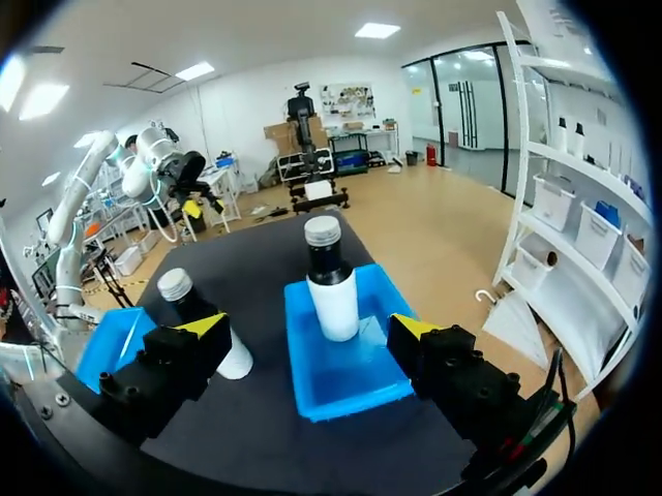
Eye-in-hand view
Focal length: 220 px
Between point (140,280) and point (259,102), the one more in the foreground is point (140,280).
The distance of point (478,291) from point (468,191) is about 2.04 m.
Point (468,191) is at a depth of 2.56 m.
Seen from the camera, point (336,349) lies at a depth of 0.32 m.
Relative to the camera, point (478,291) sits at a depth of 1.18 m.
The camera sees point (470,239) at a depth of 1.69 m.
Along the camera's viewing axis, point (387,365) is 0.27 m out.
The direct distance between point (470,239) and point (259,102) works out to 4.11 m.
